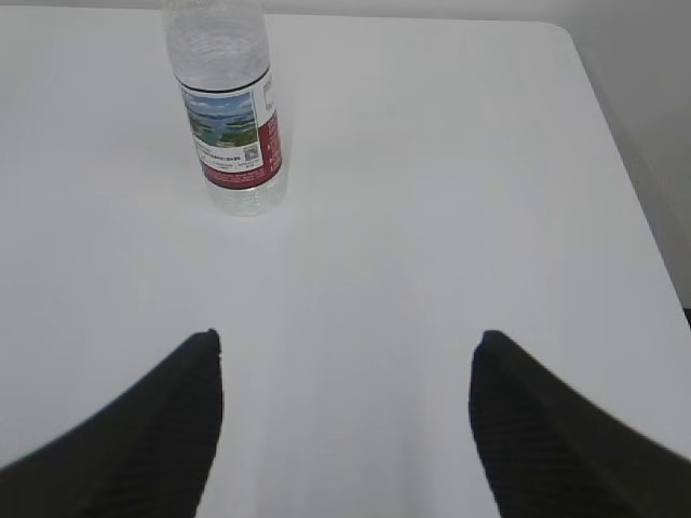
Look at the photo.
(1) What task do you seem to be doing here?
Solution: Picking up a bottle
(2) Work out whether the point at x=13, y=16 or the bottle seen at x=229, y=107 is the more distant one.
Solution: point at x=13, y=16
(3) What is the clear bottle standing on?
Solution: A white tabletop
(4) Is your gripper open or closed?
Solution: Open
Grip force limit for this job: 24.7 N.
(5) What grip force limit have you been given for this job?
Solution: 24.7 N
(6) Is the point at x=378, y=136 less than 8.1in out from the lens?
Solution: no
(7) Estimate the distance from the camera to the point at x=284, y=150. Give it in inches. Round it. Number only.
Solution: 19
